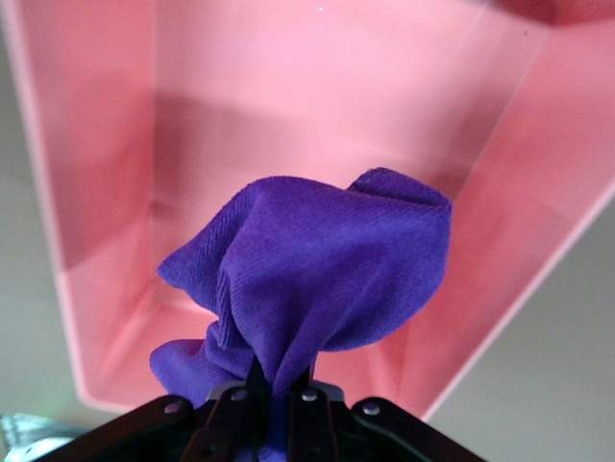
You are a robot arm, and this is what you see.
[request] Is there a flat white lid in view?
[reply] Nope.
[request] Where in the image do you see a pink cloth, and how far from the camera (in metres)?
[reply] No pink cloth in view, so I can't say.
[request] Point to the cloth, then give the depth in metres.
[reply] (317,269), 0.137 meters
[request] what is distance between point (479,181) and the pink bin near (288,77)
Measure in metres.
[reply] Approximately 0.138 meters.
